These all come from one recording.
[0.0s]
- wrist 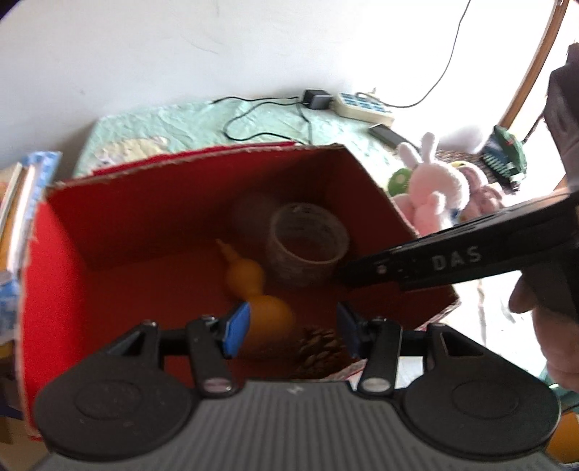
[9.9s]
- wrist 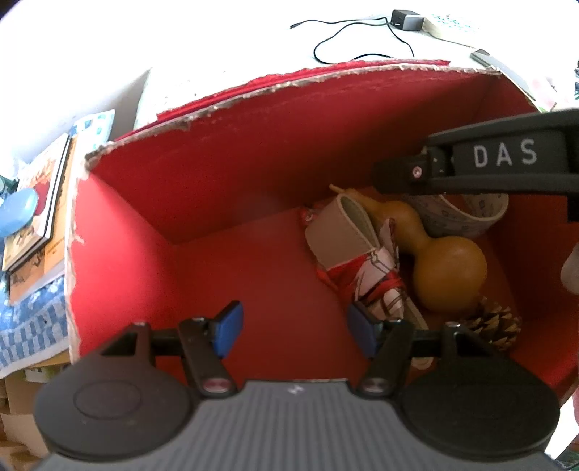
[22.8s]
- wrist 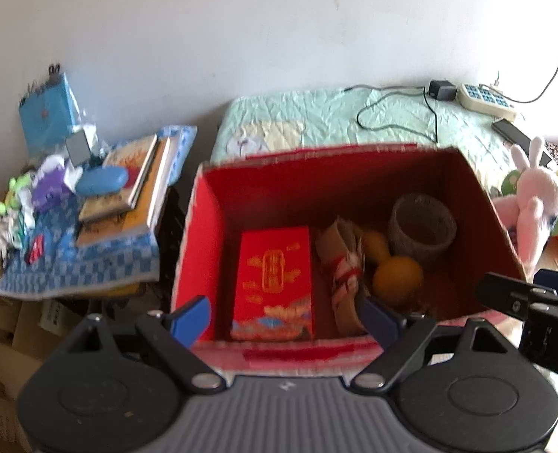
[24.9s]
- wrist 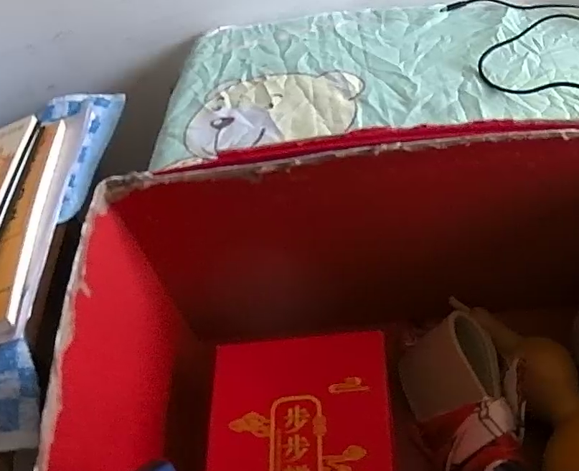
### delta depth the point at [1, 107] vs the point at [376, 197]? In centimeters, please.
The point at [1, 107] is farther by 41.9 centimeters.

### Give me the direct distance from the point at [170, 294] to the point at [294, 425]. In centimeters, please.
Close to 9.7 centimeters.

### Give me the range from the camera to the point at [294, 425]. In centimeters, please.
Looks like 21.8 centimeters.

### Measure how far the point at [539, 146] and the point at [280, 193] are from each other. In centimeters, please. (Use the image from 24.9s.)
Best guess: 10.7 centimeters.

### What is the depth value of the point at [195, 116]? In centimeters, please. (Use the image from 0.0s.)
Close to 48.4 centimeters.

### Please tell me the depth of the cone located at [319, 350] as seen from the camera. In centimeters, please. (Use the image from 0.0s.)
About 22.0 centimeters from the camera.

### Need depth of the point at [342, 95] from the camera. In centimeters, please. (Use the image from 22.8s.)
Roughly 58.4 centimeters.

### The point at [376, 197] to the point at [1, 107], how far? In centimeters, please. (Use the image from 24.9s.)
Approximately 62.1 centimeters.

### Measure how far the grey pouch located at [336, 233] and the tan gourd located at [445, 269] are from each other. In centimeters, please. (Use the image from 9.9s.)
Roughly 7.9 centimeters.

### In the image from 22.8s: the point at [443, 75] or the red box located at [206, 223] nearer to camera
The red box located at [206, 223], by the look of it.

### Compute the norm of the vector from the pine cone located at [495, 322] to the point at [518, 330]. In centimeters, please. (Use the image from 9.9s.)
Around 2.4 centimeters, point to point.

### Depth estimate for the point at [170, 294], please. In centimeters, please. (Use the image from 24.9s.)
I'd estimate 27.0 centimeters.

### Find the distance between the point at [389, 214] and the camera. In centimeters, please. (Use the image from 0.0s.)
Roughly 22.4 centimeters from the viewpoint.

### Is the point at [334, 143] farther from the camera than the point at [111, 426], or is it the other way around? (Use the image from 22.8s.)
The farther one is the point at [334, 143].

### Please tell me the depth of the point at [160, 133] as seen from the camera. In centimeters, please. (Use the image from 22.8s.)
60.6 centimeters from the camera.

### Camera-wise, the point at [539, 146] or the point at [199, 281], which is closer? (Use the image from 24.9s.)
The point at [539, 146], it seems.

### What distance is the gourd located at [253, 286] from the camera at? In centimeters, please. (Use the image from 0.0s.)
It's about 24.9 centimeters away.

